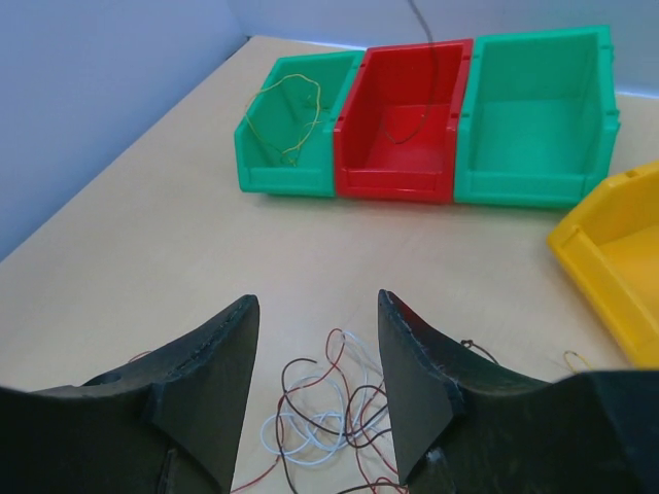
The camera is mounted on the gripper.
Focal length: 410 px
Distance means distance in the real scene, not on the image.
dist pixel (603, 350) to pixel (283, 473)? Round it. Tell me briefly.
About 26 centimeters.

What's the front-to-back distance from pixel (283, 473) to pixel (349, 302), relative to the camera? Round it. Tell me briefly.
Something like 7 centimeters.

How much distance separates the camera from pixel (603, 350)? Round it. Tell me briefly.
Approximately 30 centimeters.

what depth is pixel (355, 375) at
Round it. Answer in a sentence.
The depth is 34 centimeters.

Tell me how far it is between pixel (272, 79) and pixel (54, 101). Round it. Tell me briefly.
Close to 36 centimeters.

Okay, pixel (272, 79) versus pixel (54, 101): which one's closer to the camera? Answer in a sentence.
Pixel (272, 79) is closer to the camera.

